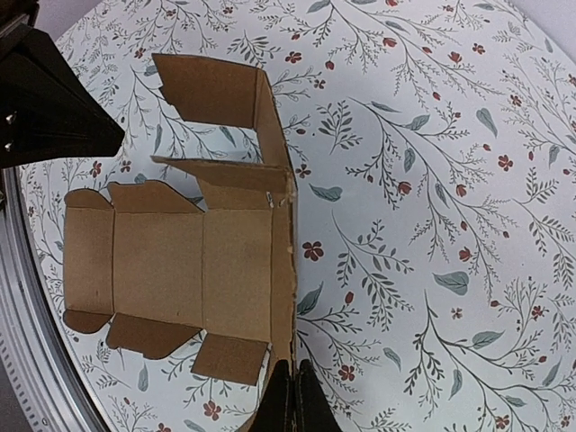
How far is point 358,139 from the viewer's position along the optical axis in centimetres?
26.2

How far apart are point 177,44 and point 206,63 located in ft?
0.80

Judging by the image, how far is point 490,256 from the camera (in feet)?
0.73

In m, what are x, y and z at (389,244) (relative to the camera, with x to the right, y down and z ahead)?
(0.081, 0.024, 0.240)

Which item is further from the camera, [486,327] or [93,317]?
[93,317]

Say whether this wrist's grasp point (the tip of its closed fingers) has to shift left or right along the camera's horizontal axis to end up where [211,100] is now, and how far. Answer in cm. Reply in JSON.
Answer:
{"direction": "left", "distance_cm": 4.6}

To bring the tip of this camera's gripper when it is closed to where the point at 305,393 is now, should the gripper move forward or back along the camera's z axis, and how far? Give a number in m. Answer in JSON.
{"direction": "back", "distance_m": 0.022}

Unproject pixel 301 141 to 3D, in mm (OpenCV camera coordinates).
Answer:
(11, -65, 269)

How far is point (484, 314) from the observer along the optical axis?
0.703 feet

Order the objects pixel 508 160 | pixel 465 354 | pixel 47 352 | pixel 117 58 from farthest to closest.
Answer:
pixel 117 58 > pixel 47 352 > pixel 508 160 > pixel 465 354

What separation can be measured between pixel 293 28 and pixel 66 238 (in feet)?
1.08

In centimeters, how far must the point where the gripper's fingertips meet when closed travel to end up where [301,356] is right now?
15.0

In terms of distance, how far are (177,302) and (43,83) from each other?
0.20 meters

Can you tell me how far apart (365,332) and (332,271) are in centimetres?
5.7

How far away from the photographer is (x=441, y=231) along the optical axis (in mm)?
235

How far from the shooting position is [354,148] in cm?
26.1

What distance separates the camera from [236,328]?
0.781 feet

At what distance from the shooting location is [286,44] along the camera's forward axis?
29.7cm

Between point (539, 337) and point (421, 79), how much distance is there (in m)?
0.27

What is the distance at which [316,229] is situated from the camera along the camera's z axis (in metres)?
0.25

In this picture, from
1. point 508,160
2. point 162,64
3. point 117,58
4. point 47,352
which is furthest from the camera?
point 117,58

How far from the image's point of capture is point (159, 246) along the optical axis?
0.834 feet

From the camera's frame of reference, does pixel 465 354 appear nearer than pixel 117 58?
Yes

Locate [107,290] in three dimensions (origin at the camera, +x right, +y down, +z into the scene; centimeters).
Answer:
(-17.1, 7.2, 24.8)

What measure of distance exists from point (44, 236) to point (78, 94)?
10.73 inches

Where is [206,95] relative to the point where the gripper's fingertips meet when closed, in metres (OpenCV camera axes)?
(-0.048, -0.120, 0.069)

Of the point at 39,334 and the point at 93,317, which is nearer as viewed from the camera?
the point at 93,317
